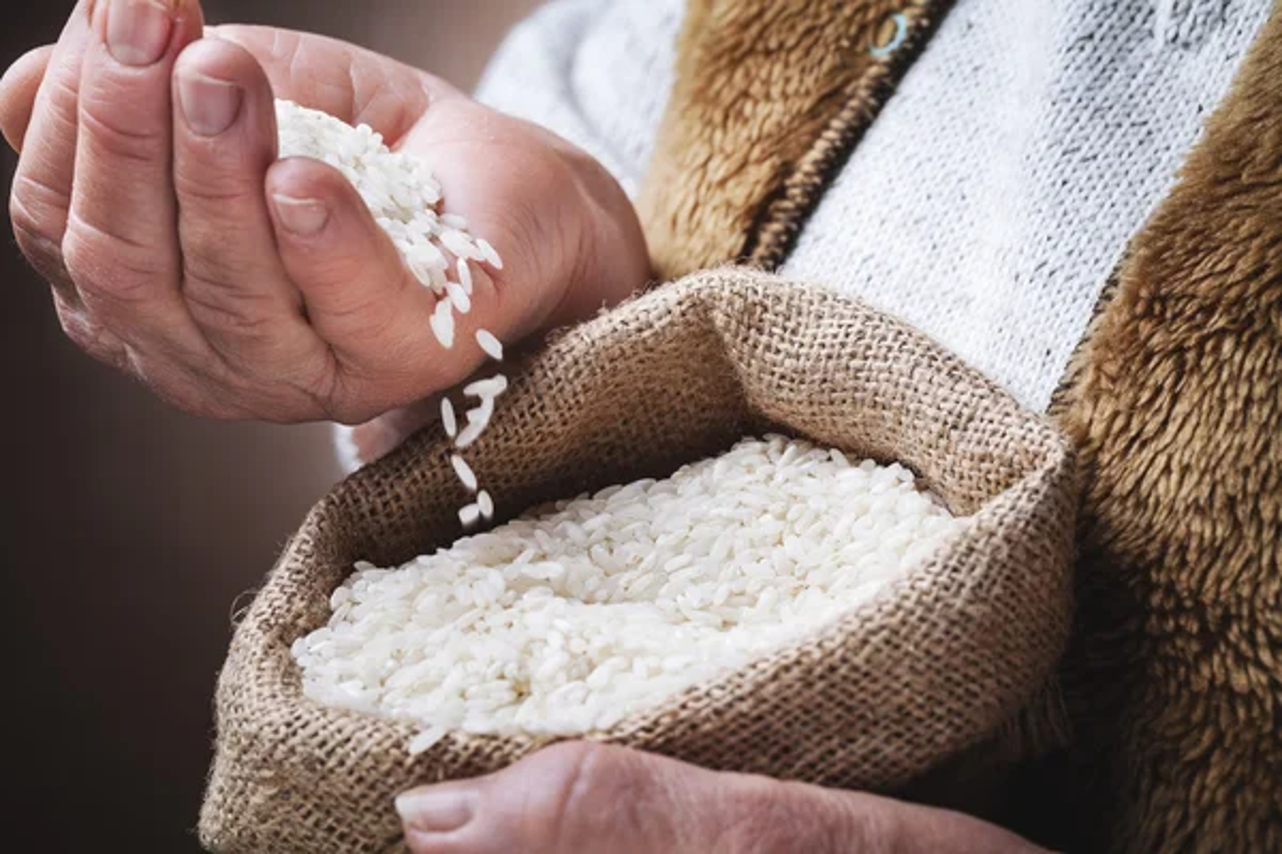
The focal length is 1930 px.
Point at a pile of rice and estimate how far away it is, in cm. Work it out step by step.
Pixel: (620, 596)
Edge pixels: (306, 686), (934, 500)
Apparent span = √((934 - 306)² + (686 - 500)²) = 655 px
True span ≈ 12.5 cm
Distance from the camera = focal length · true span / apparent span = 1930 · 12.5 / 655 = 36.8 cm
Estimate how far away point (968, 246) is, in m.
0.430
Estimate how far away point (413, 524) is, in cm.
40.4
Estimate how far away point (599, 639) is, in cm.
35.2
